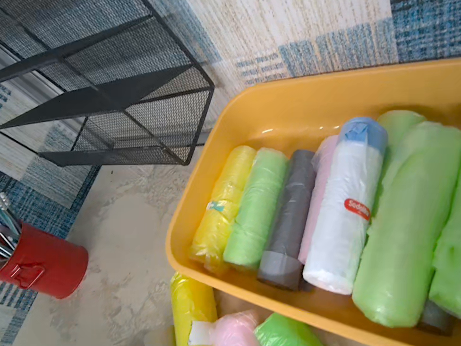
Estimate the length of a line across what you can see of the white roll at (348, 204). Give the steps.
True size ≈ 4.0 cm
Edges: (323, 198), (370, 210)
Apparent size = √((370 - 323)² + (210 - 198)²) = 49 px
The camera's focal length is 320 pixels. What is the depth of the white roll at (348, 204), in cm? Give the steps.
Depth = focal length · true size / apparent size = 320 · 4.0 / 49 = 26.1 cm
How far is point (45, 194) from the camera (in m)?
0.671
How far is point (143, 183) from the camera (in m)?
0.599
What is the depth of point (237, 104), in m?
0.435
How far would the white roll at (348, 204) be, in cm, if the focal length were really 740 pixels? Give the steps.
Depth = focal length · true size / apparent size = 740 · 4.0 / 49 = 60.4 cm
